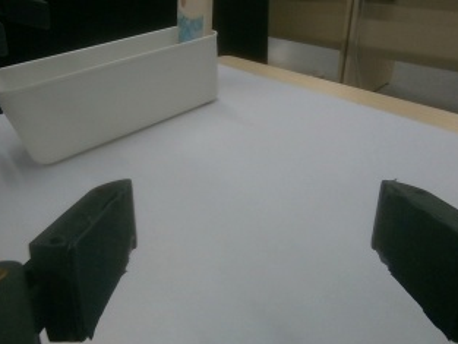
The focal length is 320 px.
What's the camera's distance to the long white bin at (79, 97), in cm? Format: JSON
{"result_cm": 34.9}
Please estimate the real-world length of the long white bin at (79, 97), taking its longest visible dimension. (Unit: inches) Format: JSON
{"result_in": 10.1}
